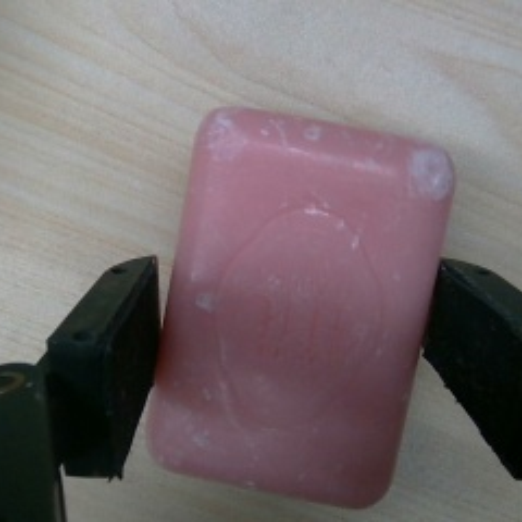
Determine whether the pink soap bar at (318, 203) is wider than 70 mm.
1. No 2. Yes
1
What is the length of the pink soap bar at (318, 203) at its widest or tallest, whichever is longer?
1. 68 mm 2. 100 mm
1
